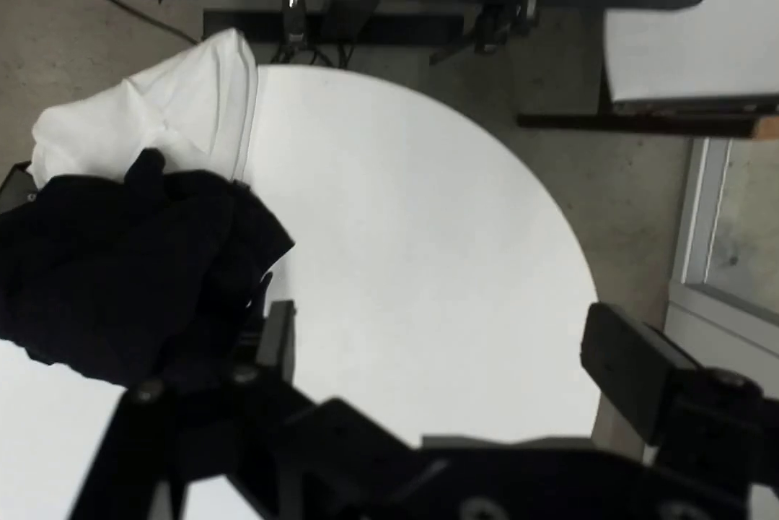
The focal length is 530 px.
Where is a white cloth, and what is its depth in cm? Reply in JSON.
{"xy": [178, 109], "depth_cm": 60.0}
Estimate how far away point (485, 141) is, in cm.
63.7
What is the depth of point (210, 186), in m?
0.597
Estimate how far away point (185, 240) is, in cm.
47.7
